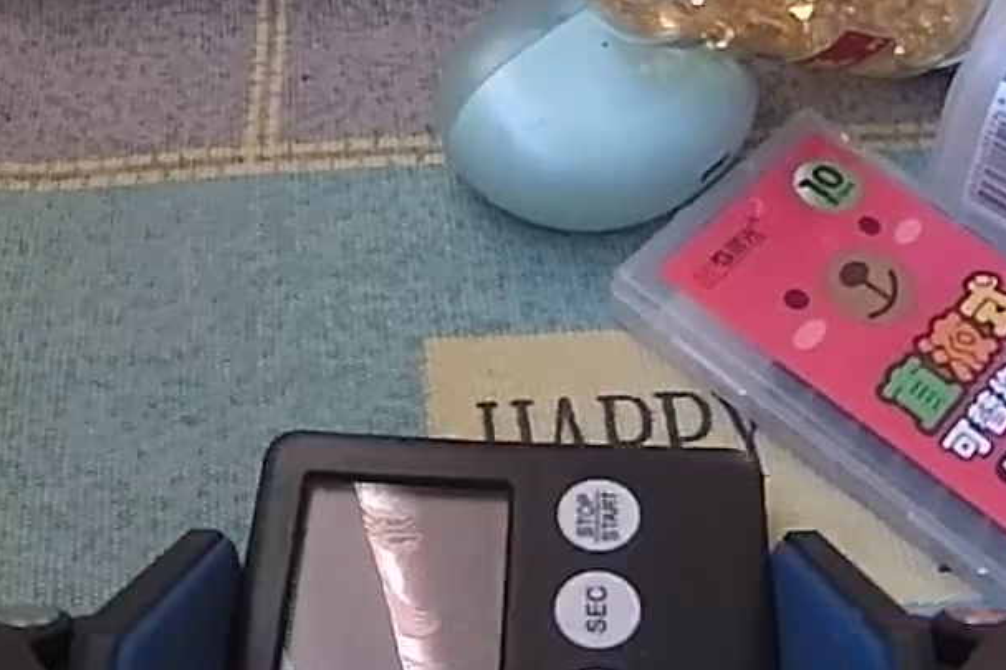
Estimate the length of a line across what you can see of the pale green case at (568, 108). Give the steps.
Physical span ≈ 5.0 cm
Endpoints: (452, 46), (707, 183)
Span in pixels = √((707 − 452)² + (183 − 46)²) = 289 px
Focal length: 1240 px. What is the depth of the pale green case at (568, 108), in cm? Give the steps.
Depth = focal length × physical span ÷ span in pixels = 1240 × 5.0 ÷ 289 = 21.5 cm
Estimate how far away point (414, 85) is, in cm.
23.5
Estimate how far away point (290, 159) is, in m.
0.222
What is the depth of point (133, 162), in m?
0.222
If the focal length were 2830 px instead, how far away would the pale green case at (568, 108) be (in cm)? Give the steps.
Depth = focal length × physical span ÷ span in pixels = 2830 × 5.0 ÷ 289 = 49.0 cm
